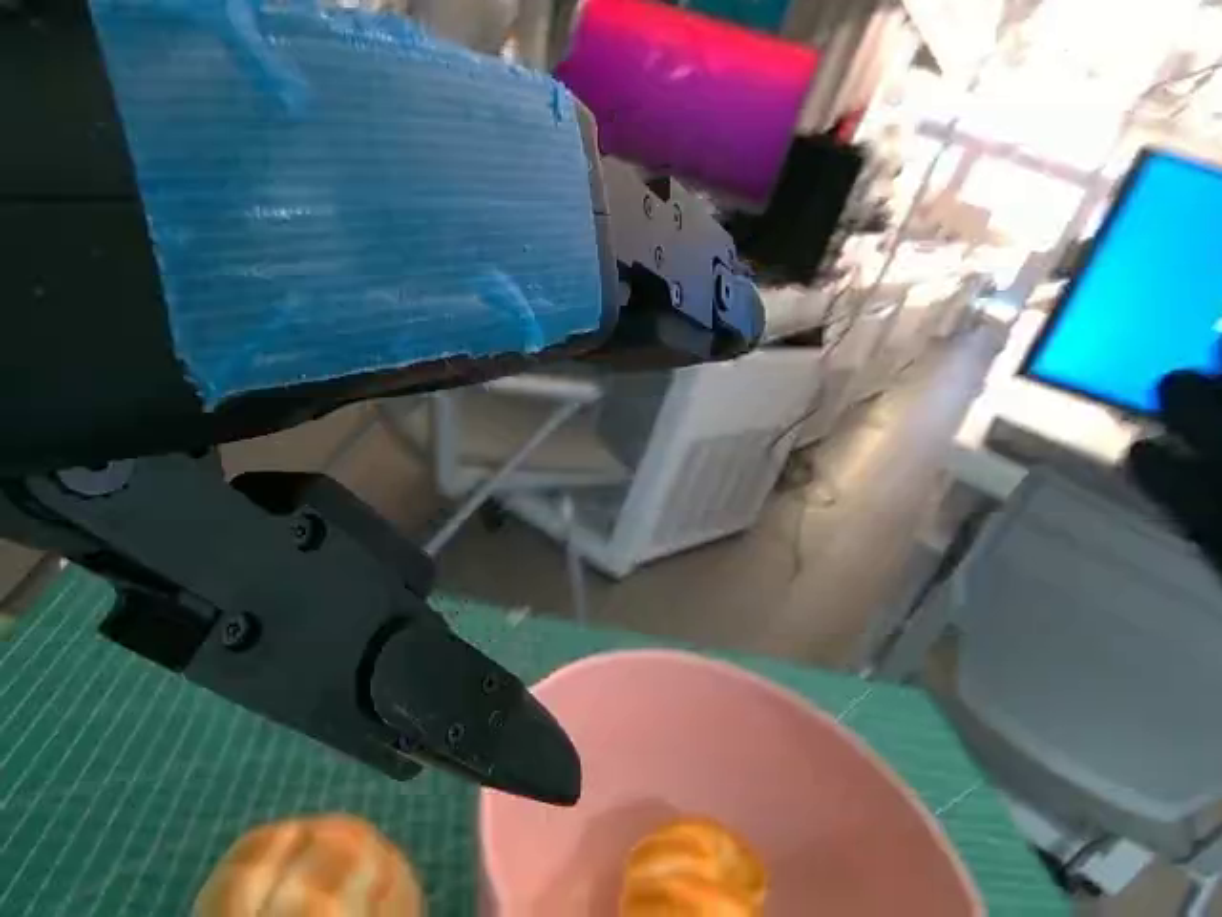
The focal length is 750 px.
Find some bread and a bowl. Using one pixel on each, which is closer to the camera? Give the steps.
Bread: at (692, 870), depth ≈ 30.4 cm
Bowl: at (764, 755), depth ≈ 36.2 cm
Comparison: 30.4 < 36.2
Answer: bread
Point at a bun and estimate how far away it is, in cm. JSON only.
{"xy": [316, 874], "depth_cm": 25.6}
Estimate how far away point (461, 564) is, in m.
1.623
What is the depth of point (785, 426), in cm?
210.7
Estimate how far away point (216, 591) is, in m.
0.073
